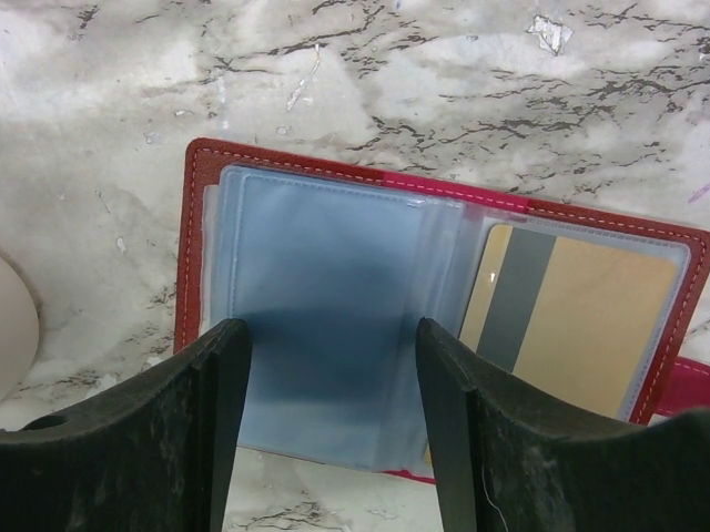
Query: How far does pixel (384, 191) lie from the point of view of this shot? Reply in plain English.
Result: Roughly 141 millimeters.
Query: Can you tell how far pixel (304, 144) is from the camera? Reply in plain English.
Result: Roughly 143 millimeters.
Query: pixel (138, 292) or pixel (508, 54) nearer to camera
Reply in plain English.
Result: Pixel (508, 54), it seems.
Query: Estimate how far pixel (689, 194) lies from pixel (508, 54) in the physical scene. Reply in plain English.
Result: approx 68 millimeters
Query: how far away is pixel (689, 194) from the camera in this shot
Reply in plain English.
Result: The depth is 143 millimeters.
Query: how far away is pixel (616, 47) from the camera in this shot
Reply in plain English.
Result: 133 millimeters or so.
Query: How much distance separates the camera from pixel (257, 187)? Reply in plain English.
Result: That's 139 millimeters.
